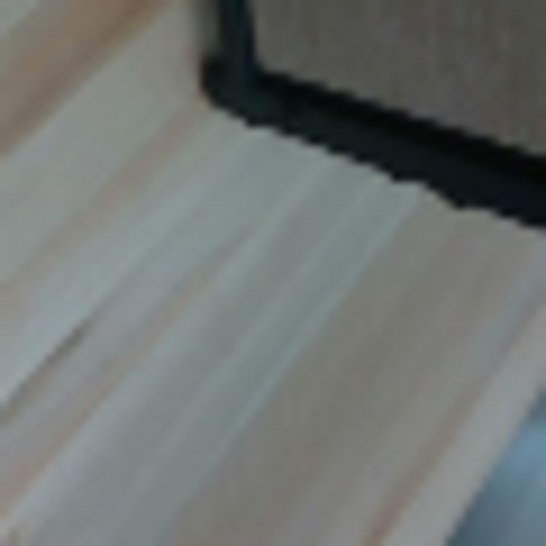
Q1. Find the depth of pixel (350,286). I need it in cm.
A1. Around 63.7 cm

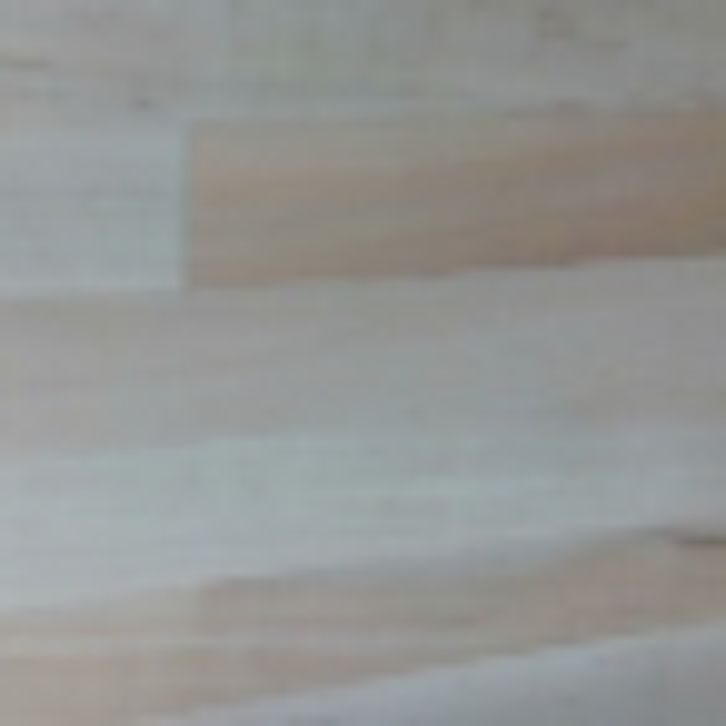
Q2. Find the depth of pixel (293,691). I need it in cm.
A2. Around 38.9 cm

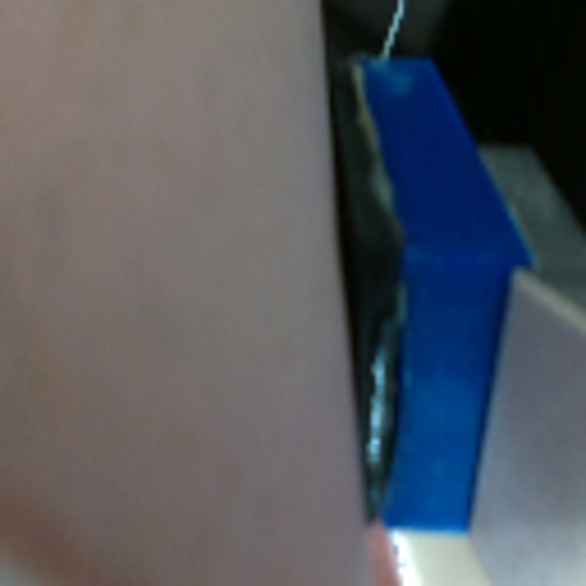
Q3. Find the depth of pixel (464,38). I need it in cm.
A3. Around 60.2 cm

